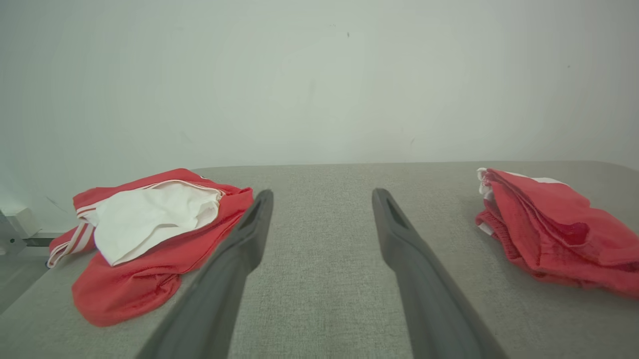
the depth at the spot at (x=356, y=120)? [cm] 60.8 cm.
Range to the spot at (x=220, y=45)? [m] 0.521 m.
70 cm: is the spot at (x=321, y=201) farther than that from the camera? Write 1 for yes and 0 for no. 0
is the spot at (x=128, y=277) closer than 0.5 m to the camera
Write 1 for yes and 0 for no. 1
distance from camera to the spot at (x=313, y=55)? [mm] 539 mm.
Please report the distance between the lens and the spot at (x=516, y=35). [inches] 21.2 in.
